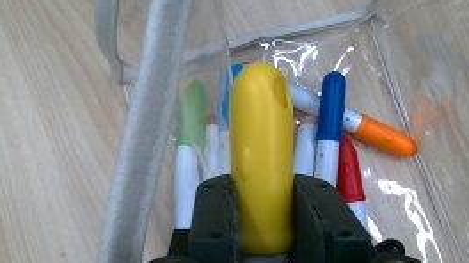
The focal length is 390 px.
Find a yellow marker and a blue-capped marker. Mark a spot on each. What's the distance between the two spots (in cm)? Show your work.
Yellow marker: pixel (260, 100), depth ≈ 9.7 cm
Blue-capped marker: pixel (334, 82), depth ≈ 25.2 cm
Gap in the image plane ≈ 7.5 cm
Depth gap = 25.2 - 9.7 = 15.5 cm
Straight-line distance = √(gap in the image plane² + depth gap²) = √(7.5² + 15.5²) = 17.2 cm
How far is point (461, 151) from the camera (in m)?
0.287
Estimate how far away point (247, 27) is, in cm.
28.9
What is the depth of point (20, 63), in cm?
27.0
